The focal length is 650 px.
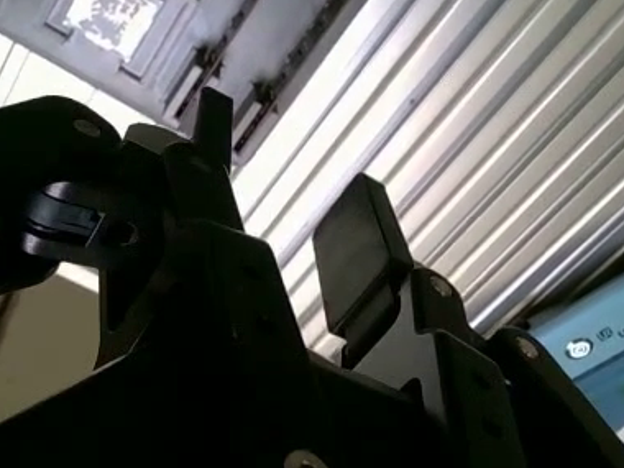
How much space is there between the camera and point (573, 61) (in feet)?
1.185

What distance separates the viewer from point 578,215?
16.58 inches

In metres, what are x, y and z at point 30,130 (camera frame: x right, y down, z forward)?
(-0.043, -0.016, 0.095)

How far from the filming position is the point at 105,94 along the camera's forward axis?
34.5cm

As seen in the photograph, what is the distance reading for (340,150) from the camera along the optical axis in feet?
1.240

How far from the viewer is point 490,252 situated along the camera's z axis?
0.428 meters

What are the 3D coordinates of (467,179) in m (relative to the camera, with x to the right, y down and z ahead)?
(0.092, -0.033, 0.397)

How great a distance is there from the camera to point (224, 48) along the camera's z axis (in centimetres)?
33.0

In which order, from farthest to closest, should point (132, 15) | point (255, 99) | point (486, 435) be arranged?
point (255, 99)
point (132, 15)
point (486, 435)

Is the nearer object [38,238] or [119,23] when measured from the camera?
[38,238]

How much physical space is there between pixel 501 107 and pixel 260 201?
14.9cm

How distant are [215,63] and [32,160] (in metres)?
0.254

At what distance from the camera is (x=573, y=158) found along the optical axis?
0.395m

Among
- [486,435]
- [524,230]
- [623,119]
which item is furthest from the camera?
[524,230]

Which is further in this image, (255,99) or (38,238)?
(255,99)

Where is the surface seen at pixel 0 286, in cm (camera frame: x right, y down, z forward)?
(-4.6, 0.8, 9.2)

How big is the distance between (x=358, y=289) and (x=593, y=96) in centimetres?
29.7

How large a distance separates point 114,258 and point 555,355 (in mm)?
381

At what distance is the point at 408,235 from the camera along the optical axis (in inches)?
16.30

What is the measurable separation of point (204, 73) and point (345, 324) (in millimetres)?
231

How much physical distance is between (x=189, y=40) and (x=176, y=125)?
4.8 cm

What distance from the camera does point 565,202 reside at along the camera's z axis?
41.2cm

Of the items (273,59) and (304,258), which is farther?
(304,258)
